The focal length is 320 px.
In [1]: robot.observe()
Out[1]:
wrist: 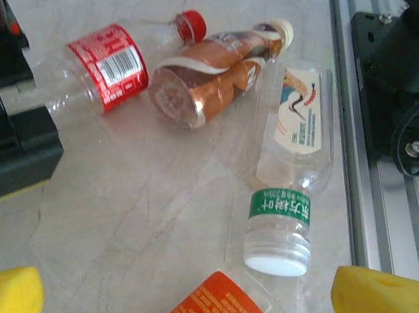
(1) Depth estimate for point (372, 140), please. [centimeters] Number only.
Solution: 29.1
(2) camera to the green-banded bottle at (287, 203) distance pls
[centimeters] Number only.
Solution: 20.5
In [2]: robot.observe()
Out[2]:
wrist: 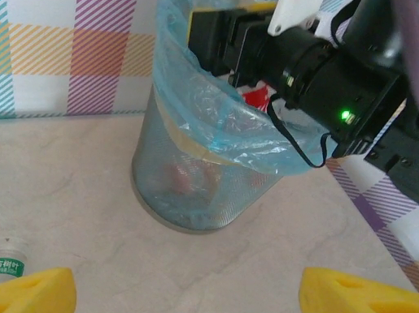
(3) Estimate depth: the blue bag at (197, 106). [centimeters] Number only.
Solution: 31.4
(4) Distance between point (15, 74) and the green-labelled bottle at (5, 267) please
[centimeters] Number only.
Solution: 30.0
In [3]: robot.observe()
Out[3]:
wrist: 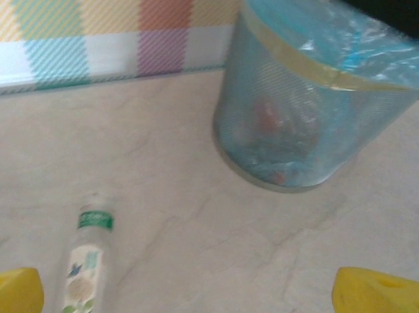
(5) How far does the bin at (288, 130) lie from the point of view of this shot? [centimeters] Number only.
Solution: 38.1
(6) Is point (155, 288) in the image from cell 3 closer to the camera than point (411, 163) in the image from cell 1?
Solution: no
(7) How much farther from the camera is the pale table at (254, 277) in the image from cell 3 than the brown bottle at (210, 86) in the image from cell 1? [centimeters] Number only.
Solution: 15.5
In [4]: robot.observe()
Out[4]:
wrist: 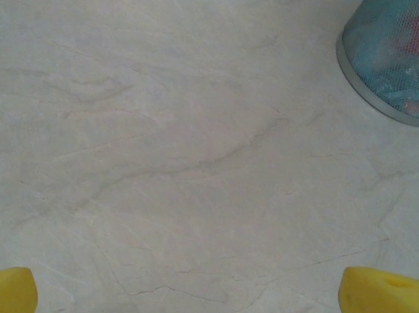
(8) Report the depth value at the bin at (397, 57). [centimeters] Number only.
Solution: 40.4
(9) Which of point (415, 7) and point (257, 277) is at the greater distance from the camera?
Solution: point (415, 7)
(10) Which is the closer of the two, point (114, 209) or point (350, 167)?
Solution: point (114, 209)
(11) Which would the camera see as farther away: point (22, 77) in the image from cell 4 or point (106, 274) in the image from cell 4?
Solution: point (22, 77) in the image from cell 4
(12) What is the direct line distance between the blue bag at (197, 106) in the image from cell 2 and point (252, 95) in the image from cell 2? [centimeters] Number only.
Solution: 5.4
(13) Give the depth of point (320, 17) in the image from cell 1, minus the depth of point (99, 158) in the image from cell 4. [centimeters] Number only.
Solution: 5.5
